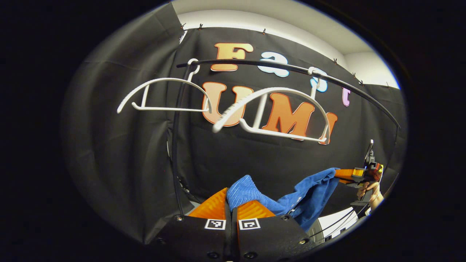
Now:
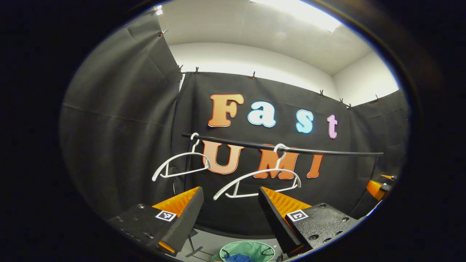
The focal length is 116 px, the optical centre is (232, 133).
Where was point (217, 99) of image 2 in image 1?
[222, 46]
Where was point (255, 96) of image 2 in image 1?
[266, 47]
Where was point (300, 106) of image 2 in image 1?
[314, 64]
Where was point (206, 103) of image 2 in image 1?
[209, 52]
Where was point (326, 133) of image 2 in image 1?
[340, 97]
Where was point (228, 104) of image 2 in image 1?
[235, 51]
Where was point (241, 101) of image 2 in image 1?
[250, 49]
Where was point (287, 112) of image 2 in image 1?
[300, 67]
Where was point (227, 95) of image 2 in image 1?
[234, 43]
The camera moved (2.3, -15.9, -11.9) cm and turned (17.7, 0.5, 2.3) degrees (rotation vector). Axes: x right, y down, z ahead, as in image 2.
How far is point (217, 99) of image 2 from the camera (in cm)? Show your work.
Match in image 1: (222, 46)
Lens distortion: too large to triangulate
Depth ≈ 91.5 cm
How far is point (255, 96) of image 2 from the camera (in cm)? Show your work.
Match in image 1: (266, 47)
Lens distortion: too large to triangulate
Depth ≈ 90.6 cm
